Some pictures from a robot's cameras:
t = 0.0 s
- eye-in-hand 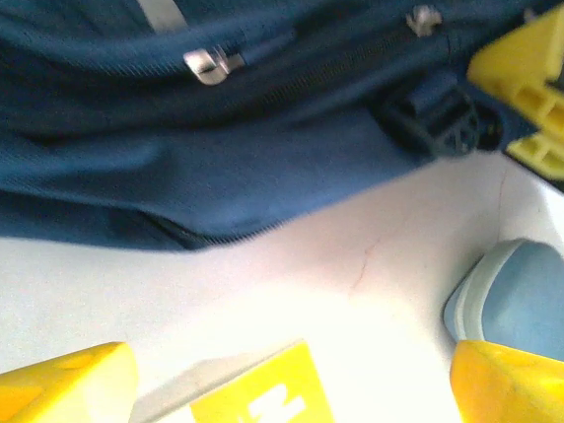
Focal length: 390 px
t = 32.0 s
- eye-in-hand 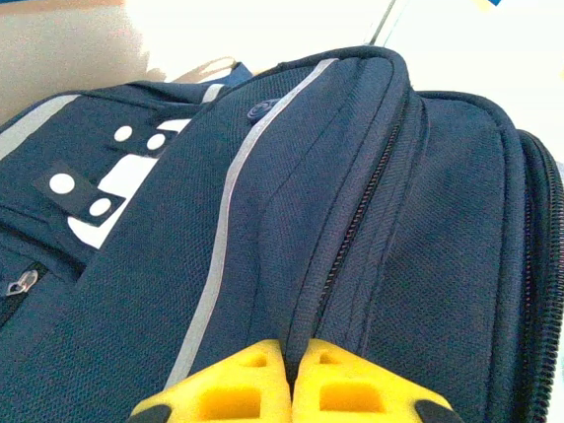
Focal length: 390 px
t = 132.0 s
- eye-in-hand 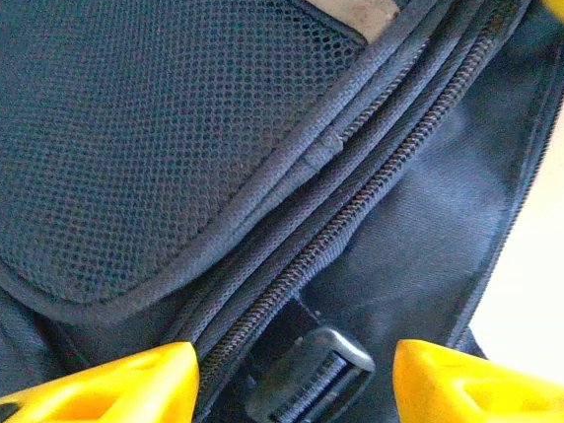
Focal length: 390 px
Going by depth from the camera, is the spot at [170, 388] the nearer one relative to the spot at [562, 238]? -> Yes
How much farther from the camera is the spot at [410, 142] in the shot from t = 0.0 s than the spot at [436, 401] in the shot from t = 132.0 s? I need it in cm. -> 7.0 cm
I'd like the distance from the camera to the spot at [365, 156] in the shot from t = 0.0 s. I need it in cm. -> About 13.2 cm
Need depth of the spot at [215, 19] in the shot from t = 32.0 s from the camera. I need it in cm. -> About 41.2 cm
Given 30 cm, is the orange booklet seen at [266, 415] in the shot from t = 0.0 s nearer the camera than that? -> Yes
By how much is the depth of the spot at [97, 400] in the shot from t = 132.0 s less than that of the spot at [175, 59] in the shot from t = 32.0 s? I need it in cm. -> 34.8 cm
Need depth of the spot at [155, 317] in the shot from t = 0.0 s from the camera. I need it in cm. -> About 16.1 cm
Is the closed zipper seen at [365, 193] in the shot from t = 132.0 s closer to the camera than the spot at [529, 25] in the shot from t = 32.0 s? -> Yes
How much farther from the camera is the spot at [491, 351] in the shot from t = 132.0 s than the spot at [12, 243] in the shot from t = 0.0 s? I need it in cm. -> 3.7 cm
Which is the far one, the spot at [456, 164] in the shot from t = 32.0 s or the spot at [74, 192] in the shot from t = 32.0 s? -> The spot at [74, 192] in the shot from t = 32.0 s
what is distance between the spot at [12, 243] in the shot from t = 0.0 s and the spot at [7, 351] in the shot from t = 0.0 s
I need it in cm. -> About 3.9 cm
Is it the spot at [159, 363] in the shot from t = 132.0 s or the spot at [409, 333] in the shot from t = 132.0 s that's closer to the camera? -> The spot at [159, 363] in the shot from t = 132.0 s
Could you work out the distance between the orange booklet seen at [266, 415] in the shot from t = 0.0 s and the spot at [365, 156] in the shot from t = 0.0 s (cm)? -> About 12.7 cm
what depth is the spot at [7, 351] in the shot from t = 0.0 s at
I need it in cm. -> About 14.0 cm
